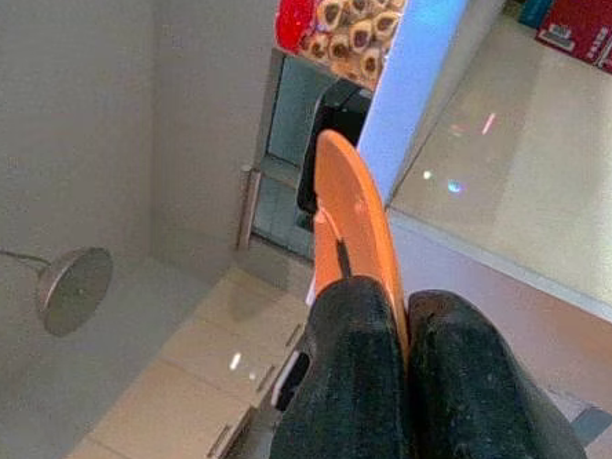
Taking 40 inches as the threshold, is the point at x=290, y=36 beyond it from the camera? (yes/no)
no
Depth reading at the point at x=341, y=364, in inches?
2.6
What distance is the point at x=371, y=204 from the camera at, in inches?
4.7
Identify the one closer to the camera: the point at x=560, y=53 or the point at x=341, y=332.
point at x=341, y=332
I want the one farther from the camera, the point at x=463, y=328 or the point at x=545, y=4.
point at x=545, y=4
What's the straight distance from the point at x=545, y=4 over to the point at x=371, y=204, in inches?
33.8
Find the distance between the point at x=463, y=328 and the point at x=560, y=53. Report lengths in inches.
34.7
